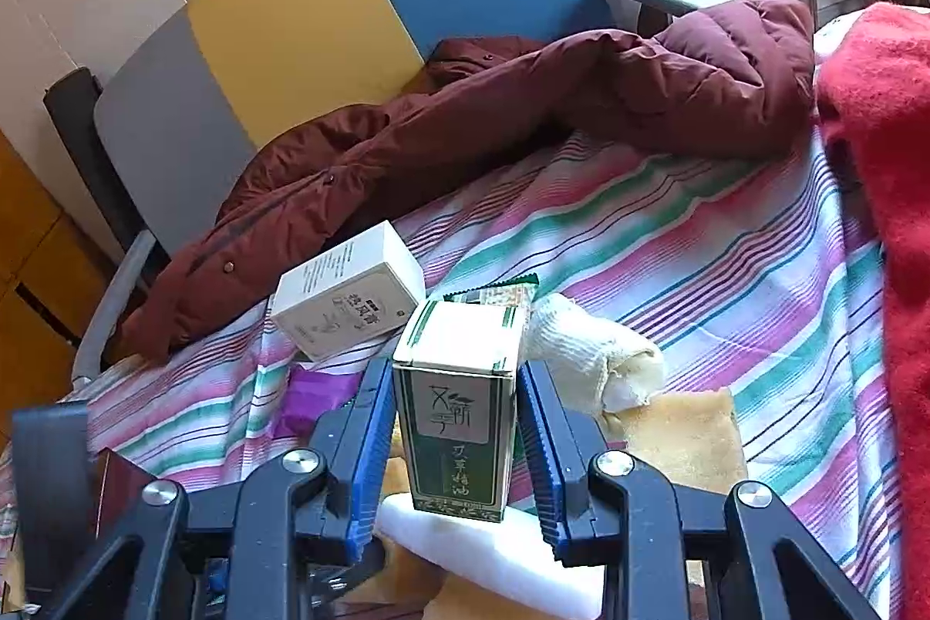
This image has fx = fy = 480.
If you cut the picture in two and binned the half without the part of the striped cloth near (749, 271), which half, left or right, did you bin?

left

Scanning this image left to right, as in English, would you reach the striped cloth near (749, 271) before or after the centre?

after

